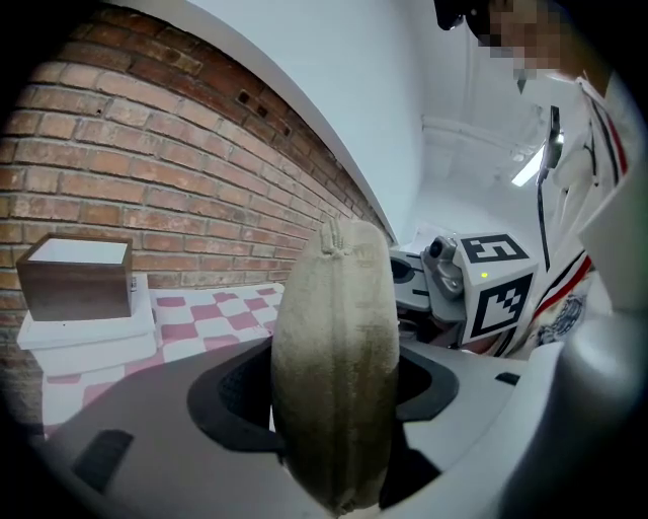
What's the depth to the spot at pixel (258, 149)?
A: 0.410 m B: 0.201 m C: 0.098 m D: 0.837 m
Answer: A: 0.410 m
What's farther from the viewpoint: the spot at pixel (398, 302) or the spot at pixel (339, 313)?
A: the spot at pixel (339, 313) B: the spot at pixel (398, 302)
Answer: B: the spot at pixel (398, 302)
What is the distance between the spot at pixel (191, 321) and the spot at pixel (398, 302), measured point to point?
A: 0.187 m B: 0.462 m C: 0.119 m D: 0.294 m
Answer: B: 0.462 m
